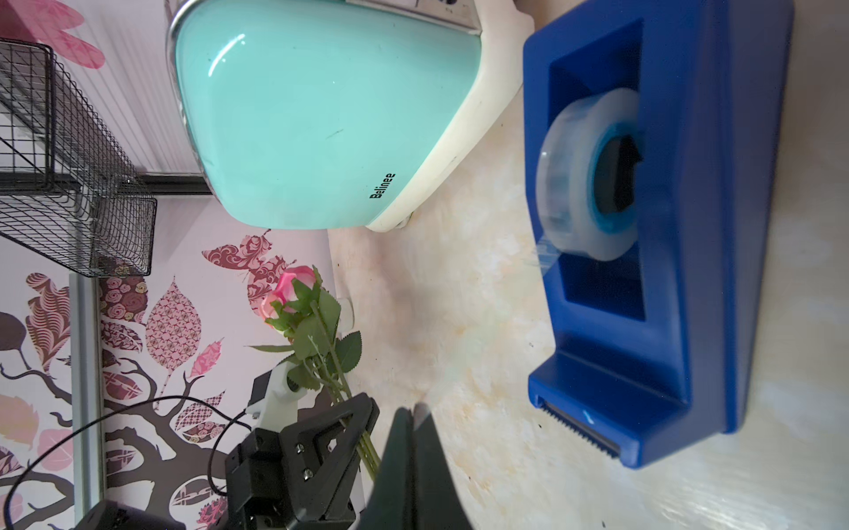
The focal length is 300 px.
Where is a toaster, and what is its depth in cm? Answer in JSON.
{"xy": [322, 114], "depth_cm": 17.1}
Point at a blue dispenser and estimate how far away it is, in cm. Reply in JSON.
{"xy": [712, 230], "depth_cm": 8.6}
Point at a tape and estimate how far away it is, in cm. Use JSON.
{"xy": [584, 174], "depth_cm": 9.3}
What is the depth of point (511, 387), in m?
0.234
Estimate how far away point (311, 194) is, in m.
0.251
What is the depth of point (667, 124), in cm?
8.1
